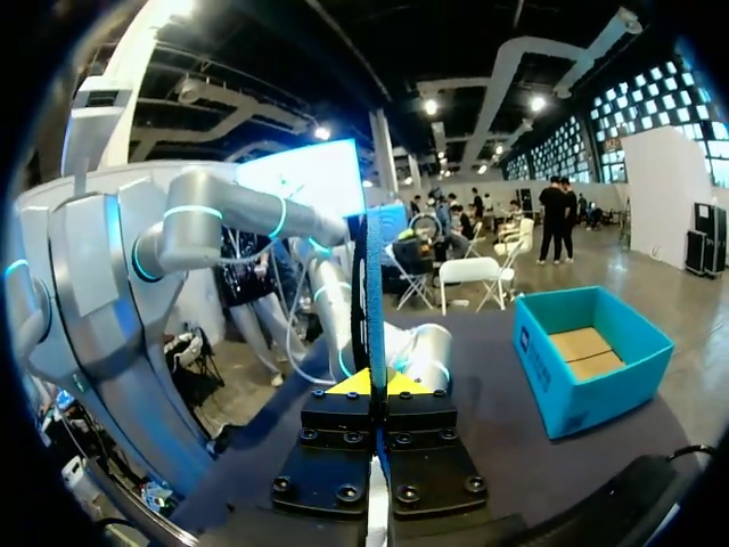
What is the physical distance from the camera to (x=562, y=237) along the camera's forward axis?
3279 mm

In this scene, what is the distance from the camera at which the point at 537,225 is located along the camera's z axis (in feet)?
16.820

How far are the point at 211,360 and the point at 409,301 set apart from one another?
2514 mm

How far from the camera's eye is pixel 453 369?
1.839 ft

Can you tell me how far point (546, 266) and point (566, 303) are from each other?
3783 millimetres

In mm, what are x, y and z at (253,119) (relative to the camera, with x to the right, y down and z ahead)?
(-2715, -3440, 3723)

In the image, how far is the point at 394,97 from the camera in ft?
15.470

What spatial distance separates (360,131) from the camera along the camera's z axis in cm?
538.1

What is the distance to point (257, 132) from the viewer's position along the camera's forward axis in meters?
4.271

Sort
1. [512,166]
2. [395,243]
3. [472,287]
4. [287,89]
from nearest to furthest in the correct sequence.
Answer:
[395,243] → [472,287] → [287,89] → [512,166]

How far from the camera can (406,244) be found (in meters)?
2.721

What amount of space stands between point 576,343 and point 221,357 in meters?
3.112

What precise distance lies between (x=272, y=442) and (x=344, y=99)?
20.761 ft

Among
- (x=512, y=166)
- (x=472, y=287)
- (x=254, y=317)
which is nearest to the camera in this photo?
(x=254, y=317)

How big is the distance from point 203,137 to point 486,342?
5.489m

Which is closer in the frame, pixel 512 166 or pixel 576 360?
pixel 576 360

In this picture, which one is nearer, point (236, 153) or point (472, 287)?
point (472, 287)

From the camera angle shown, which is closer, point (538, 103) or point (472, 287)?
point (472, 287)

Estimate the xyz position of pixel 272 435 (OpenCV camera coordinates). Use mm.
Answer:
(-236, 340, 404)

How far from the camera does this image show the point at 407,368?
16.15 inches

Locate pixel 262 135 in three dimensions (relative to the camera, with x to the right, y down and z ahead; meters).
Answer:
(-2.766, -3.401, 4.363)

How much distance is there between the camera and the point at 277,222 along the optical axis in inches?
19.45

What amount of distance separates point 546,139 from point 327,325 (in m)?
7.779
